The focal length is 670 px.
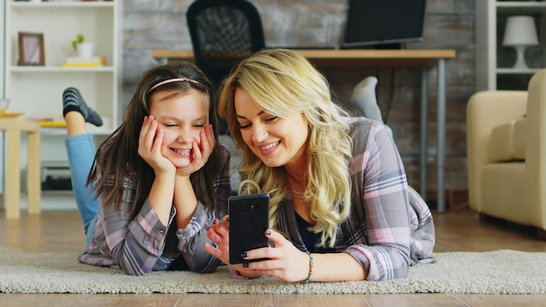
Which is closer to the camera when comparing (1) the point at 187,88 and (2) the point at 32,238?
(1) the point at 187,88

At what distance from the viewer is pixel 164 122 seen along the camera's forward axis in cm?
133

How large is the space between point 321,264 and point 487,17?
268cm

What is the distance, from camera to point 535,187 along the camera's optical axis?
2.21 m

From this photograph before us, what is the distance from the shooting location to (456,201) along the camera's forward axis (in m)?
3.78

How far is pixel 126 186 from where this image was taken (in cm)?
139

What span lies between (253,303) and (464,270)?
1.84 ft

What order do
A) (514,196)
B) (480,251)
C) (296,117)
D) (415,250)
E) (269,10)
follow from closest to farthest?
(296,117) < (415,250) < (480,251) < (514,196) < (269,10)

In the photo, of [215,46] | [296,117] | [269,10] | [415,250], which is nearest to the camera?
[296,117]

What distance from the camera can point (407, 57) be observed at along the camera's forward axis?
3203mm

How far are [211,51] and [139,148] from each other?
5.69ft

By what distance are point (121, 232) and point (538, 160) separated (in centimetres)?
145

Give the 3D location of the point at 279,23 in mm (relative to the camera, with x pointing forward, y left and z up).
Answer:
(3746, -37, 728)

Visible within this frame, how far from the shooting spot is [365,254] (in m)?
1.24

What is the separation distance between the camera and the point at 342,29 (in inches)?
148

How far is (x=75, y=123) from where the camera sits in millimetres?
1932

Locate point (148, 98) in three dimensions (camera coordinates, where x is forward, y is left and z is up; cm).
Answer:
(138, 26, 11)

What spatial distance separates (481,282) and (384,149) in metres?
0.31

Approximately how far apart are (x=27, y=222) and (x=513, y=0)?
2738 millimetres

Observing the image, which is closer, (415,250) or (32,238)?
(415,250)

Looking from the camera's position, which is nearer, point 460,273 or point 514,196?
point 460,273

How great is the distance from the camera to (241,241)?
44.2 inches

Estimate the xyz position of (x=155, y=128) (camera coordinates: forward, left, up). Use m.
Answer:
(1.29, 0.23, 0.05)
